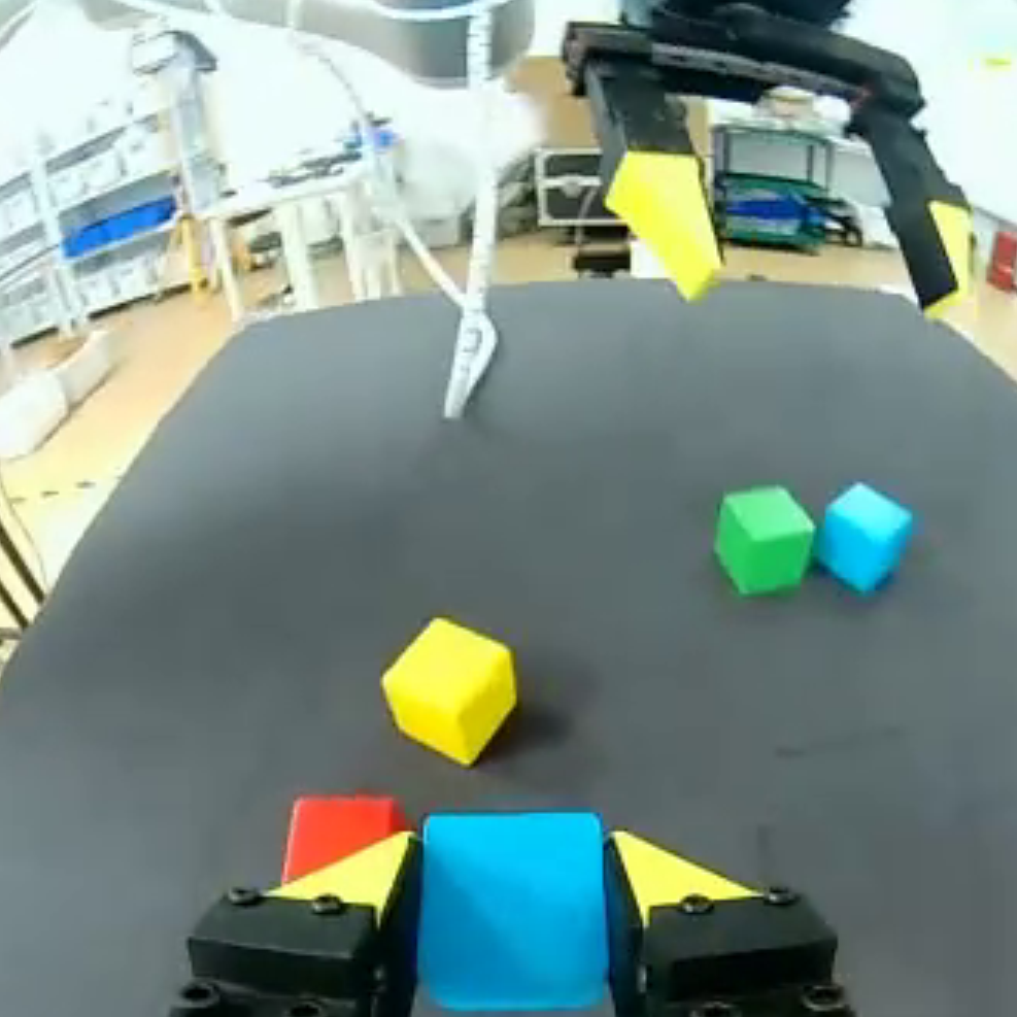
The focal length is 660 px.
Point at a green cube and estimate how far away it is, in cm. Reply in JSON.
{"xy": [758, 527], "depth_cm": 24.5}
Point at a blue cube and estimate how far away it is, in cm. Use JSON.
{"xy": [863, 533], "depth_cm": 24.2}
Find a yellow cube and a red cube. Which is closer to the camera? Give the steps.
Yellow cube: pixel (449, 687), depth ≈ 19.6 cm
Red cube: pixel (326, 826), depth ≈ 16.4 cm
Comparison: 16.4 < 19.6
Answer: red cube
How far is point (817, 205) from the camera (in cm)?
325.0
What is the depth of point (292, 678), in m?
0.241
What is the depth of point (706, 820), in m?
0.191
